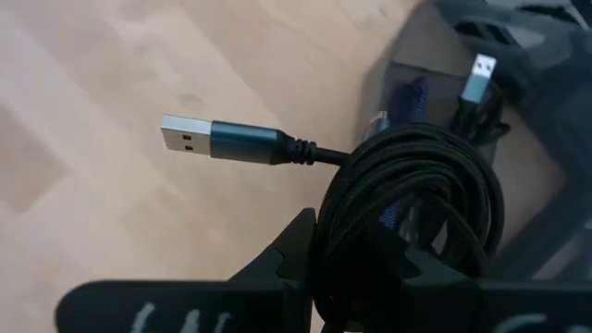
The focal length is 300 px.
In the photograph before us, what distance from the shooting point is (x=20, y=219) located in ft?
0.681

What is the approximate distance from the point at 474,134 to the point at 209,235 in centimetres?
19.4

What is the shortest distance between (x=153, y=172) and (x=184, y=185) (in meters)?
0.024

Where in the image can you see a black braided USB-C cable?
(407,213)

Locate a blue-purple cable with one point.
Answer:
(407, 103)

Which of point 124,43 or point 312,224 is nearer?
point 312,224

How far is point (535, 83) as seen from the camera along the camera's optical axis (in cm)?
20.7

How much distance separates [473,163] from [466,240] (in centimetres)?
2.6

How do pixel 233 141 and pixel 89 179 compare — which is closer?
pixel 233 141

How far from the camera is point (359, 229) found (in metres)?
0.084

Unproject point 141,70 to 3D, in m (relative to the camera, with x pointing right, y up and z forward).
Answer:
(-0.108, 0.069, 0.209)

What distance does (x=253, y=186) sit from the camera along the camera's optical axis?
218 mm

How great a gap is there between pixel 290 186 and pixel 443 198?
13.3 centimetres

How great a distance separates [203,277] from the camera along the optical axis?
0.714 feet

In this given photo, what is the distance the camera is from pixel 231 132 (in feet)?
0.309

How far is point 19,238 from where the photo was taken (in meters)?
0.208

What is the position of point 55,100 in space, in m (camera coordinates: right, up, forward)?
(-0.167, 0.047, 0.206)

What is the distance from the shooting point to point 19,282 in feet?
0.686
